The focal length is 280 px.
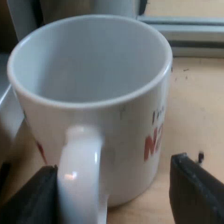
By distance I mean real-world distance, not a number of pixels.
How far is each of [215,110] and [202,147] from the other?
1.71 inches

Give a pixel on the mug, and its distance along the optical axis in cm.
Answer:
(96, 79), 19.3 cm

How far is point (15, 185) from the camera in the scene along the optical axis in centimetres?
19.8

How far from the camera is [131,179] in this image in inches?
6.56

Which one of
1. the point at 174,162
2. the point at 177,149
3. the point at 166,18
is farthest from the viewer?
the point at 166,18

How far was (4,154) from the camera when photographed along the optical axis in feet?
0.632

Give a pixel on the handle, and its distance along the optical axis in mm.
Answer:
[78, 172], 108 mm

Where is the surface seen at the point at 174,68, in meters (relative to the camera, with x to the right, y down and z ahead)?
(0.063, -0.044, 0.287)

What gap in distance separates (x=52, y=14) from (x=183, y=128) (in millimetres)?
143

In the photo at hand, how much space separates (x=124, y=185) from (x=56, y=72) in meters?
0.080

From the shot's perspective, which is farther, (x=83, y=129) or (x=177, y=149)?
(x=177, y=149)

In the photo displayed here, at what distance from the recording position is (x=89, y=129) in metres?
0.125

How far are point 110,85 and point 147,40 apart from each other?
0.046 meters

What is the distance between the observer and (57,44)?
17.0 centimetres

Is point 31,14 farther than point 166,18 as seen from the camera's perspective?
No

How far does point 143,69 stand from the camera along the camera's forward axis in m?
0.169

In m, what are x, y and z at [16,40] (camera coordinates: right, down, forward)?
(-0.071, -0.054, 0.215)

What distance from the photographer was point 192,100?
25.3 cm

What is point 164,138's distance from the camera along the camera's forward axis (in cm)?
22.4
